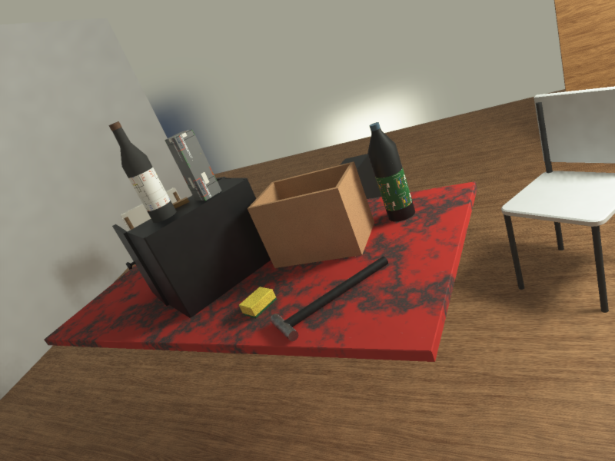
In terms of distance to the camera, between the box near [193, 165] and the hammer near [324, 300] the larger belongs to the box.
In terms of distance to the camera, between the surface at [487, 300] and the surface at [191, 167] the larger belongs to the surface at [487, 300].
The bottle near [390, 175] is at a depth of 133 centimeters.
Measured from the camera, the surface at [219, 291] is 137 centimeters away.
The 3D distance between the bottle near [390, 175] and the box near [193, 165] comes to 59 centimeters.
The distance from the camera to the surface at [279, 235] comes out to 134 centimeters.
